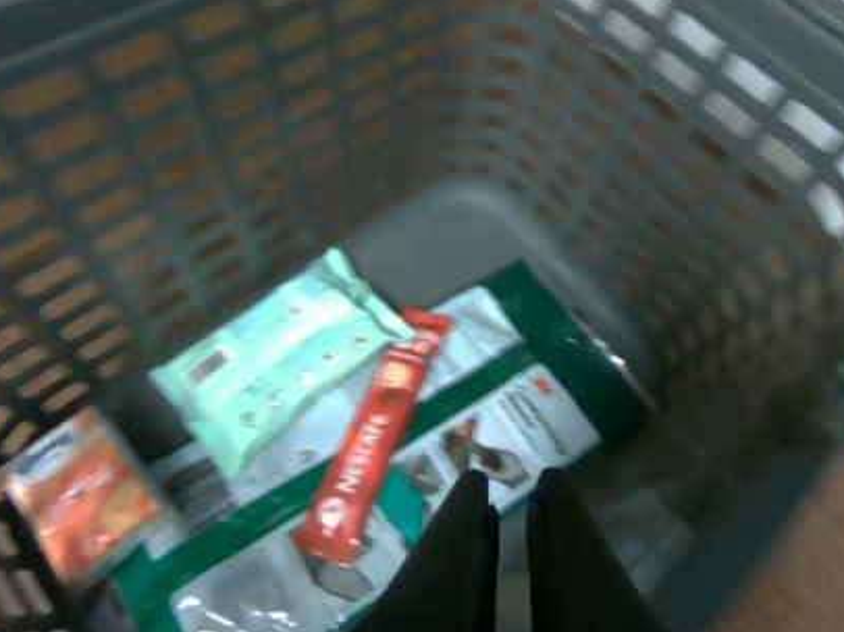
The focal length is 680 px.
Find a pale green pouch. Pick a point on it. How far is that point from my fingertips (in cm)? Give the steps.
Where the fingertips would meet: pixel (502, 504), depth ≈ 9.5 cm
Pale green pouch: pixel (248, 377), depth ≈ 39.0 cm
Ahead = object depth - fingertip depth = 39.0 - 9.5 = 29.5 cm
Right of the fingertips ≈ -15.0 cm
Down from the fingertips ≈ 3.1 cm
Straight-line distance = √(ahead² + right² + down²) = √(29.5² + (-15.0)² + 3.1²) = 33.2 cm
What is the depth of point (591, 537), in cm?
7.2
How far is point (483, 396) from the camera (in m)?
0.424
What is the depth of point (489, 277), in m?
0.474
